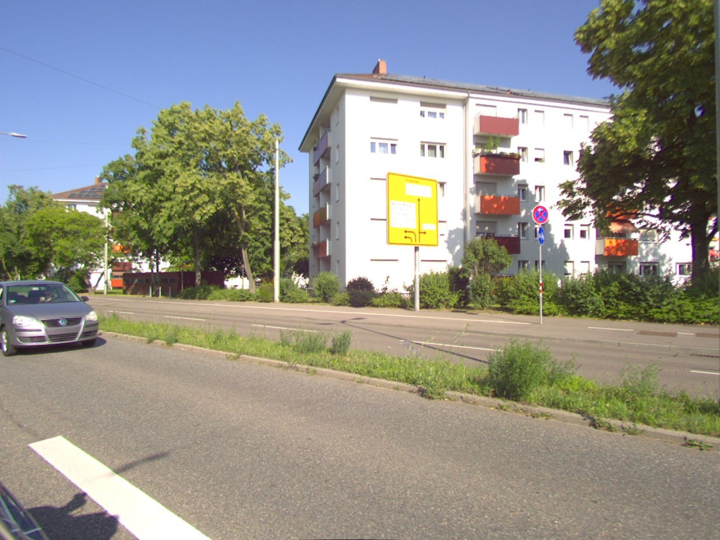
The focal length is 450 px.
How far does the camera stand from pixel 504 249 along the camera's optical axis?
1897 centimetres

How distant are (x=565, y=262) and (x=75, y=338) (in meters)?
31.5

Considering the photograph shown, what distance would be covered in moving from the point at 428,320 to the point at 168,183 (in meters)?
22.3

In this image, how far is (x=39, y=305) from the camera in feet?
33.3

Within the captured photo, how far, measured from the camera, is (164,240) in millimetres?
29837

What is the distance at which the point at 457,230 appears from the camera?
31355mm

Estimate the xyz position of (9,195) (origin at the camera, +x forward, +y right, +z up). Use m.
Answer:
(55.46, -43.95, 9.01)

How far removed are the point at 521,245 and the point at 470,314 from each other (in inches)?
601

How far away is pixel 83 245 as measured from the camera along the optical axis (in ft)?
145

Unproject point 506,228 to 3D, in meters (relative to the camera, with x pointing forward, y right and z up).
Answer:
(31.74, 10.24, 2.82)

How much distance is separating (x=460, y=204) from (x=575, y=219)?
40.5 ft

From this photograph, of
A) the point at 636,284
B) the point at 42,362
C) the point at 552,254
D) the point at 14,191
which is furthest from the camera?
the point at 14,191

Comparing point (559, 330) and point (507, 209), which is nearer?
point (559, 330)

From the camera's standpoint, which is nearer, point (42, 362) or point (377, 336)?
point (42, 362)

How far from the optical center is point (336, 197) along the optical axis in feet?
105

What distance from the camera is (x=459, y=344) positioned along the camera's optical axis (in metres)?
11.1

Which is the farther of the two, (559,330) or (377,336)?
(559,330)

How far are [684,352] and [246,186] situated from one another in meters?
23.0

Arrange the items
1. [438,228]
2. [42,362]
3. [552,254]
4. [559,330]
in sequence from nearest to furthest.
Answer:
[42,362] → [559,330] → [438,228] → [552,254]

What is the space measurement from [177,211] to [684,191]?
26.5 meters

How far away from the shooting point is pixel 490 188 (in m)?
31.7

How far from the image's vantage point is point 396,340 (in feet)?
38.9

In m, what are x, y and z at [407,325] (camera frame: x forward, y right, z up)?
(15.55, 1.65, -1.87)
